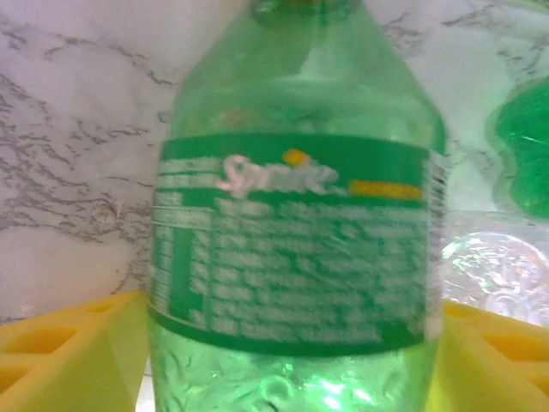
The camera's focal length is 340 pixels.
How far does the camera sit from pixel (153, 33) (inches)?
About 3.5 inches from the camera.
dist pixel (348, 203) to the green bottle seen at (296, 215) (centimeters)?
I'd say 1.0 centimeters.
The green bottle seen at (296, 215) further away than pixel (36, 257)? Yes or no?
No
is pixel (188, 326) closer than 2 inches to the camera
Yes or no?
No
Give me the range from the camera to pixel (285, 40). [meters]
Maybe 0.084 meters.
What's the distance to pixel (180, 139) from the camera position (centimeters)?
Depth: 7.3 centimeters.
